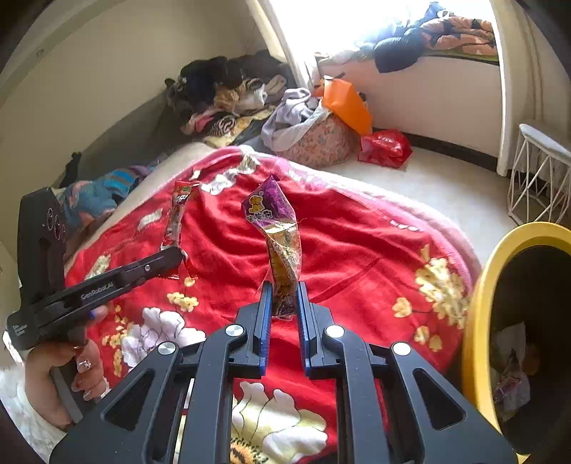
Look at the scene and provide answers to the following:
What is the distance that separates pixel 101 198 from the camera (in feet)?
3.46

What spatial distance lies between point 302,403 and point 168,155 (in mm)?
2015

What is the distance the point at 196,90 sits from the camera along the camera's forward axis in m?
1.31

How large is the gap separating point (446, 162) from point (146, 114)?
8.218 feet

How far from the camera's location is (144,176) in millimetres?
1350

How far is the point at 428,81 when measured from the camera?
32.30 inches

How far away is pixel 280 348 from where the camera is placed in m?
0.17

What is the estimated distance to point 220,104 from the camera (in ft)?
4.58

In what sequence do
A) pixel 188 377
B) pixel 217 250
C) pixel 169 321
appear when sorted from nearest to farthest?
pixel 188 377, pixel 169 321, pixel 217 250

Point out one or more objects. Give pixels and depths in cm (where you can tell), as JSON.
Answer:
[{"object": "white wire stool", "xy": [539, 171]}, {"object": "red wrapper", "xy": [178, 217], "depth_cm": 19.3}, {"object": "orange bag", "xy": [345, 103], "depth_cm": 116.2}, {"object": "yellow-rimmed bin", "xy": [478, 303]}, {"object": "red bag", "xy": [385, 147], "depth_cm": 116.5}]

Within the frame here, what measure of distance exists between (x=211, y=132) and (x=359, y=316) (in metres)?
1.69

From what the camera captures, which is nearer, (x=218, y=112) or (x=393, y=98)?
(x=393, y=98)

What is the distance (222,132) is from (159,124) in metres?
0.80

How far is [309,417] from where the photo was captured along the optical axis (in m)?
0.13

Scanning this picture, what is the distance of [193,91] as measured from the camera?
1.31 m

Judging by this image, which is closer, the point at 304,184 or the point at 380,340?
the point at 380,340

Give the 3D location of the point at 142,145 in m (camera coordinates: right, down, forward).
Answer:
(-1.351, -0.843, 1.646)

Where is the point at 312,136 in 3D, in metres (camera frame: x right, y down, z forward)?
(0.174, -0.613, 1.268)
